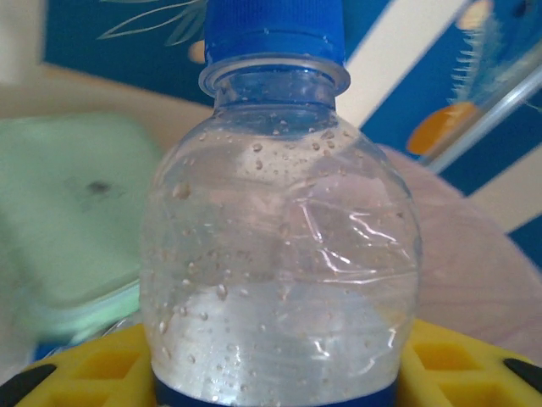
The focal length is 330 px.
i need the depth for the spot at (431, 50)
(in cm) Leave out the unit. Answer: 57.4
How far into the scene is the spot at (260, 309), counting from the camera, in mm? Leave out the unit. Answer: 57
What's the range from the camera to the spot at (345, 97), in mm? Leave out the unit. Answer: 605
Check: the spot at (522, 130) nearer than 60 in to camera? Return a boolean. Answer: true
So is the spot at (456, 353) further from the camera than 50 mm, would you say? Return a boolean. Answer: true
